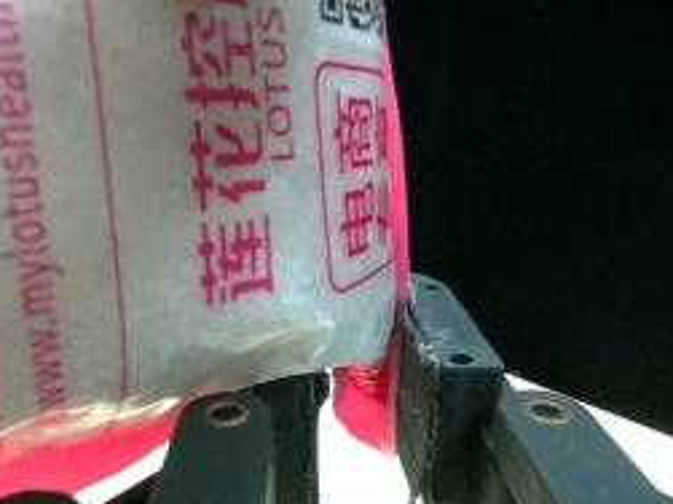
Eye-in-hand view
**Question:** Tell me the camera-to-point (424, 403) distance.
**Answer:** That's 8.0 cm.

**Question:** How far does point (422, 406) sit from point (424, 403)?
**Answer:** Around 0.1 cm, point to point.

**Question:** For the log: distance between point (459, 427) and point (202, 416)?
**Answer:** Roughly 3.4 cm in a straight line.

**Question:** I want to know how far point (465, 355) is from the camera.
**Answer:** Its depth is about 7.9 cm.

